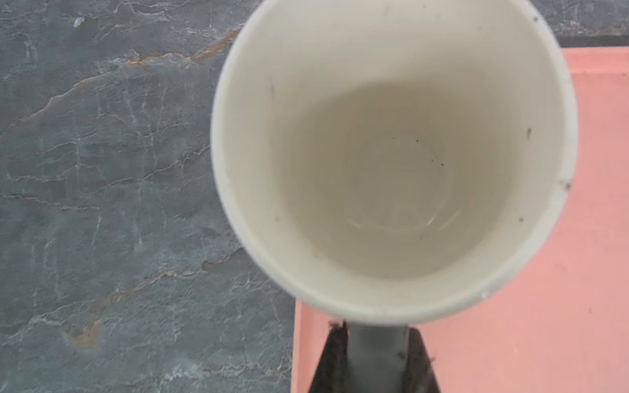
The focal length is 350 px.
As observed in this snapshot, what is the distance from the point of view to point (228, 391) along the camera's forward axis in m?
0.20

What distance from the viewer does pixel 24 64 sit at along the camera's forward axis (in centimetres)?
25.5

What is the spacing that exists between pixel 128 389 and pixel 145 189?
9.6cm

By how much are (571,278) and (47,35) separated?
13.68 inches

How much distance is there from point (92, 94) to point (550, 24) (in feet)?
0.94

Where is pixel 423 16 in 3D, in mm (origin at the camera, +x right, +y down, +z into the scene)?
(30, -46, 85)

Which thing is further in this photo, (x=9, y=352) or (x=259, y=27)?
(x=9, y=352)

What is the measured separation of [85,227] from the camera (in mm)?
227

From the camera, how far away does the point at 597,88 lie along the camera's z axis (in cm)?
16.1

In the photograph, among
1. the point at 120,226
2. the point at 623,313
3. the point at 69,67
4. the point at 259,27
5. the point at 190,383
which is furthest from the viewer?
the point at 69,67

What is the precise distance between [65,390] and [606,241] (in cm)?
28.6

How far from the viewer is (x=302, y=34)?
88mm

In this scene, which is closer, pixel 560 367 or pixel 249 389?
pixel 560 367

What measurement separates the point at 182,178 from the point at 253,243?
158mm

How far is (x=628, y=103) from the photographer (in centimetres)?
15.7

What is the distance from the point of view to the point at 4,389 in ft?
0.74

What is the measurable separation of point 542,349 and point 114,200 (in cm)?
24.2

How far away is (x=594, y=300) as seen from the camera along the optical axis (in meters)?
0.15

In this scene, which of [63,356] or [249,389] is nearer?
[249,389]

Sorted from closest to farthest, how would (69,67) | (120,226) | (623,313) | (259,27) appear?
(259,27) → (623,313) → (120,226) → (69,67)

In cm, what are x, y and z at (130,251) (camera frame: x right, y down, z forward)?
(-9.9, 2.6, 21.9)

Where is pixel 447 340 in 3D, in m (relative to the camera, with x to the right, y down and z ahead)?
(0.066, 0.065, 0.169)

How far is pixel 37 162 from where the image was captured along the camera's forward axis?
241 millimetres
